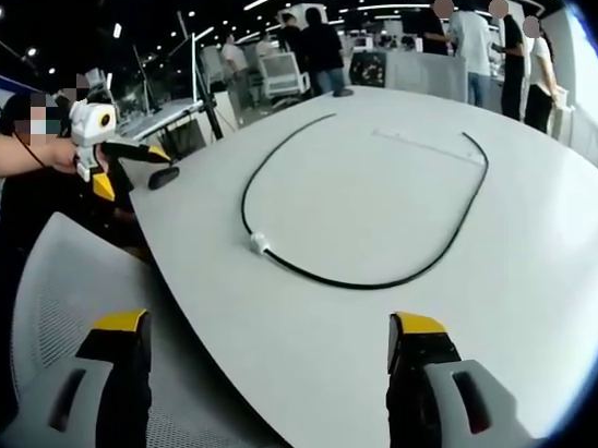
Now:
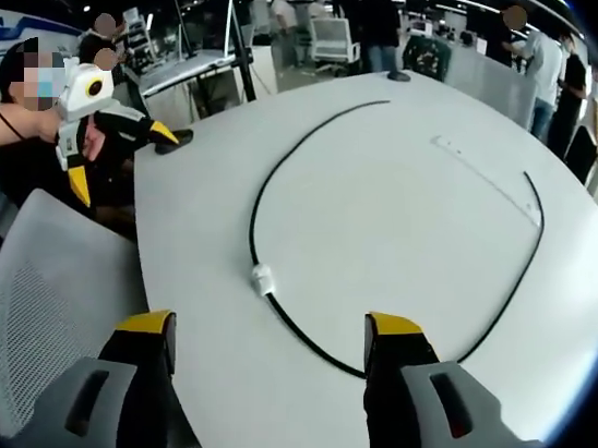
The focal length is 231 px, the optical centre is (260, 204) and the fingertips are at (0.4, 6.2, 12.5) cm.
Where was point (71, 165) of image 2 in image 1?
[94, 173]
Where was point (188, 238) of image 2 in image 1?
[193, 234]
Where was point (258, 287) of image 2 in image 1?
[257, 249]
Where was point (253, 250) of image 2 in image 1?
[247, 227]
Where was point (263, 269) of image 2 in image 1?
[257, 235]
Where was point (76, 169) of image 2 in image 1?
[100, 175]
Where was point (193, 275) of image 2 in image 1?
[203, 256]
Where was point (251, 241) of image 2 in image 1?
[244, 222]
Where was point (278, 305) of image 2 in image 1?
[275, 255]
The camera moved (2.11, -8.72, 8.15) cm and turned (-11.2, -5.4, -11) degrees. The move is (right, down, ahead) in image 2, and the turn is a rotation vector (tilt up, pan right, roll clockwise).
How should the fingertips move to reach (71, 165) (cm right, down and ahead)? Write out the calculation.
In image 1: (94, 173)
Lens distortion: too large to triangulate
Estimated depth ~ 19.2 cm
Right of the camera ~ -21.2 cm
Down from the camera ~ -4.4 cm
From the fingertips = (right, down, depth) - fingertips = (-21.2, -4.4, 19.2) - (0.4, 6.2, 12.5) = (-21.6, -10.6, 6.7) cm
Is that point where the fingertips would close? no
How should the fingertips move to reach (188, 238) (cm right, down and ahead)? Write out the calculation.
In image 1: (193, 234)
Lens distortion: small
Corrected for the turn = (193, 234) rotated by (11.2, 5.4, 11) degrees = (216, 178)
Disparity in y = 178 - 238 = -60 px
Pixels from centre = 178 - 204 = -26 px
Depth = (focal length * move down - pixels from centre * move ahead) / disparity = (231 * (-8.72) - (-26) * 8.15) / (-60) = (-2014.32 - (-211.9)) / (-60) = -1802.42 / (-60) = 30.0 cm
Right of the camera ~ -9.8 cm
Down from the camera ~ 4.6 cm
From the fingertips = (right, down, depth) - fingertips = (-9.8, 4.6, 30.0) - (0.4, 6.2, 12.5) = (-10.2, -1.6, 17.5) cm
Is that point where the fingertips would close? no
